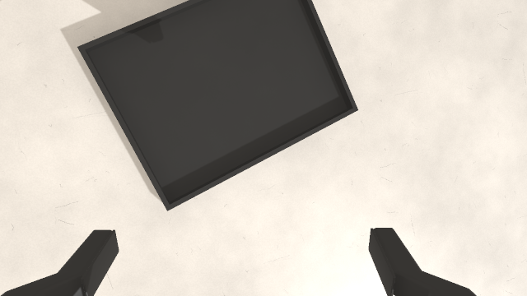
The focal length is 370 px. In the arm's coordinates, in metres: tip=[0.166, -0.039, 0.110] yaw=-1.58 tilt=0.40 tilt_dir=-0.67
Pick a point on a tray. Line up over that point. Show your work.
Tray: at (218, 87)
Spot straight below the gripper: (216, 197)
Error right in the image ≈ 0.002 m
Error up in the image ≈ 0.072 m
Image right, in the arm's axes = (cos(yaw), sin(yaw)) = (cos(-1.58), sin(-1.58)) = (-0.009, -1.000)
Image up, in the arm's axes = (-sin(yaw), cos(yaw)) = (1.000, -0.009)
Move = error right × image right + error up × image up = 0.002 × (-0.009, -1.000) + 0.072 × (1.000, -0.009) = (0.072, -0.003) m
Goal = tip + move = (0.166, -0.039) + (0.072, -0.003) = (0.238, -0.042) m
Length of the move = √(0.072² + (-0.003)²) = 0.072 m
Lined up to begin with (within 0.02 m)? 0.072 ≥ 0.02, so no
